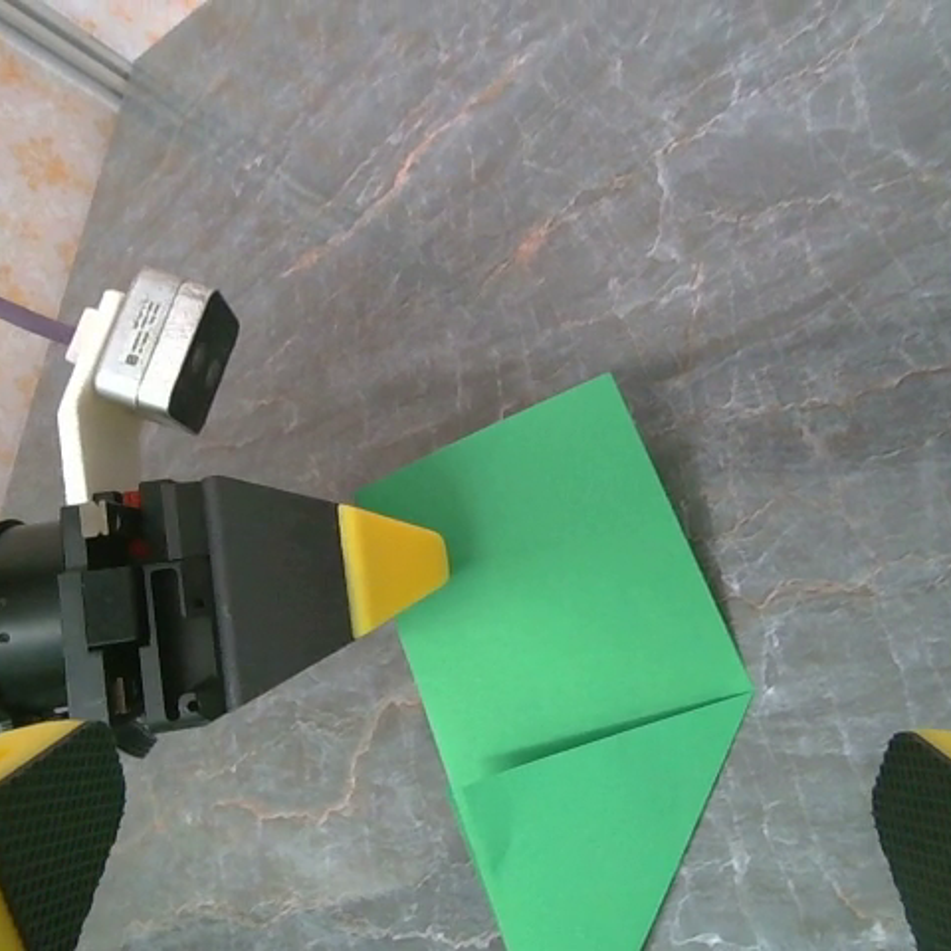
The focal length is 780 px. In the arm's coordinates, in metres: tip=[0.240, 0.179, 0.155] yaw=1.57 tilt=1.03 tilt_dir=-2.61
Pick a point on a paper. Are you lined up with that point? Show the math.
Paper: at (575, 662)
Going straight down, the gripper lands at: (863, 762)
Offset right in the image ≈ -0.075 m
Offset up in the image ≈ 0.030 m
Image right, in the arm's axes = (cos(yaw), sin(yaw)) = (cos(1.57), sin(1.57)) = (0.001, 1.000)
Image up, in the arm's axes = (-sin(yaw), cos(yaw)) = (-1.000, 0.001)
Move = offset right × image right + offset up × image up = -0.075 × (0.001, 1.000) + 0.030 × (-1.000, 0.001) = (-0.030, -0.075) m
Target = tip + move = (0.240, 0.179) + (-0.030, -0.075) = (0.210, 0.104) m
Length of the move = √((-0.030)² + (-0.075)²) = 0.081 m
Lined up (within 0.02 m)? 0.081 ≥ 0.02, so no
